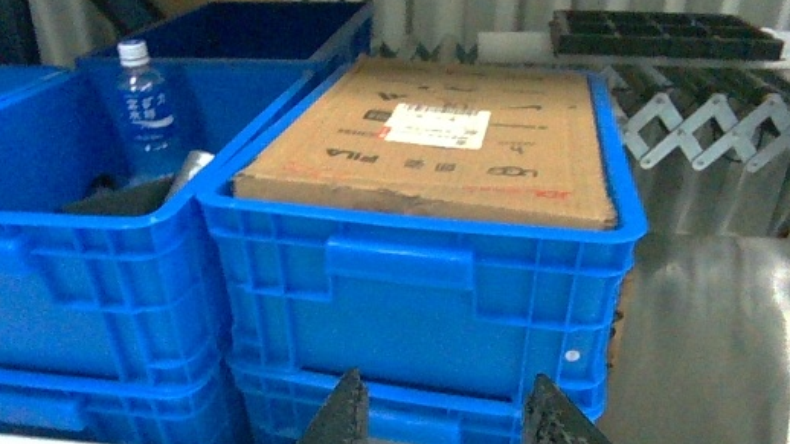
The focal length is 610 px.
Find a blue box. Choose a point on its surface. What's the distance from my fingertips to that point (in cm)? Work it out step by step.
Where the fingertips would meet: at (440, 392), depth ≈ 10.1 cm
Blue box: at (450, 307), depth ≈ 44.1 cm
Ahead = object depth − fingertip depth = 44.1 − 10.1 = 34.0 cm
Right of the fingertips ≈ 3.8 cm
Down from the fingertips ≈ 1.6 cm
Straight-line distance = √(ahead² + right² + down²) = √(34.0² + 3.8² + 1.6²) = 34.2 cm
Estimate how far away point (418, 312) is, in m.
0.450
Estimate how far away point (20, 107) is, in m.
0.672
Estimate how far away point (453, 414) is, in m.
0.484
